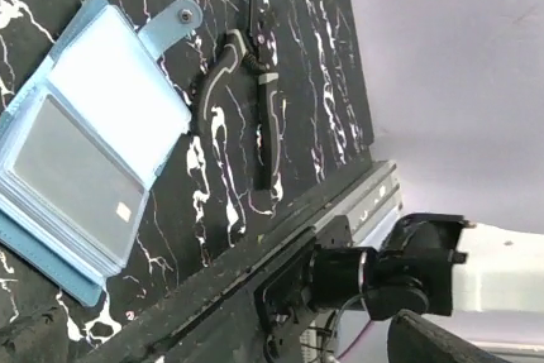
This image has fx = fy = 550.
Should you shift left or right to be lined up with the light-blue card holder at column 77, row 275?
Left, judging by the image.
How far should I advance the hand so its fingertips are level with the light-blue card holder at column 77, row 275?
That'd be 106 mm.
